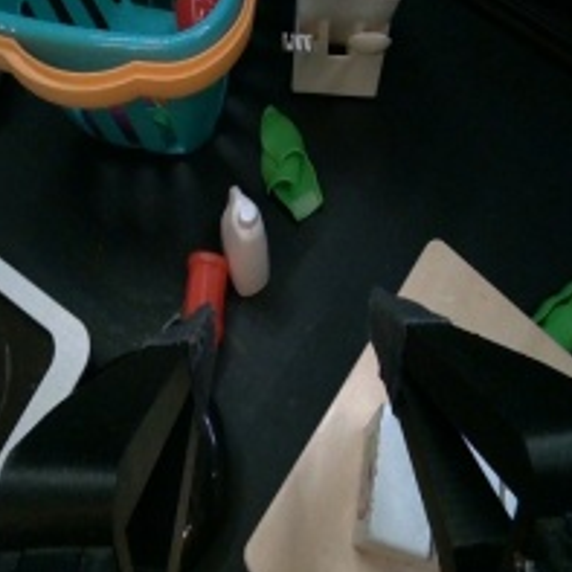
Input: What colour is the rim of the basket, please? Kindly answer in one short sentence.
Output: The rim of the basket is orange.
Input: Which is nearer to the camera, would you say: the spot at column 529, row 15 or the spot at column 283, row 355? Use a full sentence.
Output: Measured from the camera, the closer of the spot at column 529, row 15 and the spot at column 283, row 355 is the spot at column 283, row 355.
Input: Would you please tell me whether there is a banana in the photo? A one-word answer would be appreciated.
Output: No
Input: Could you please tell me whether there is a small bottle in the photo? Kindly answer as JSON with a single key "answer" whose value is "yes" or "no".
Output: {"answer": "yes"}
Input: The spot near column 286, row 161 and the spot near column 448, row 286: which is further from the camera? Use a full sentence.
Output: Of the spot near column 286, row 161 and the spot near column 448, row 286, the more remote from the camera is the spot near column 286, row 161.
